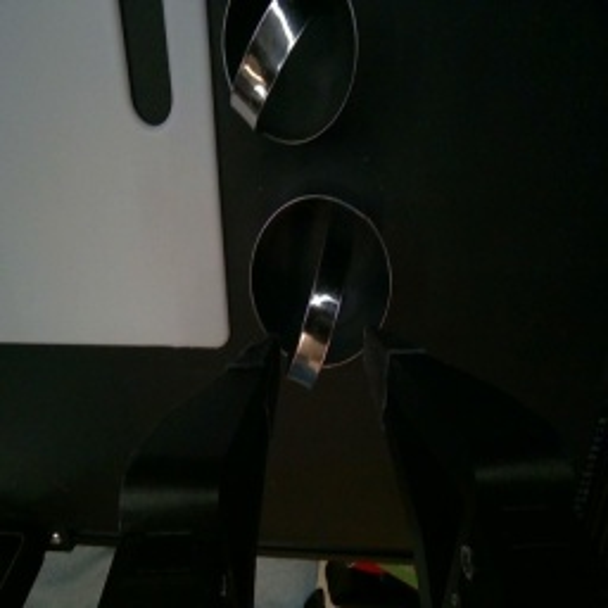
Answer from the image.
Where in the image can you see the board? Answer "None" if you can't see it.
(105, 214)
Straight-line distance, the point at (48, 39) to the point at (181, 490)?
21cm
How far are the point at (357, 483) and the point at (347, 150) from each other?
18cm
